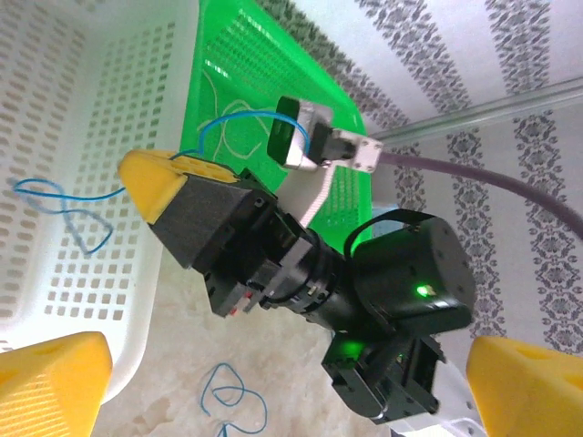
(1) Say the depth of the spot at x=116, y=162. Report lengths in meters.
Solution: The camera is 0.294 meters from the spot at x=116, y=162.
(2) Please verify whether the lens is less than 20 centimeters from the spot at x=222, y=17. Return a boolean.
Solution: false
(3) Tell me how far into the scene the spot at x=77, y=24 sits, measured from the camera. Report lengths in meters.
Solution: Its depth is about 0.316 meters.
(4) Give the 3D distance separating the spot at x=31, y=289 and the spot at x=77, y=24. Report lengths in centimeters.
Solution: It comes to 23.3 centimeters.
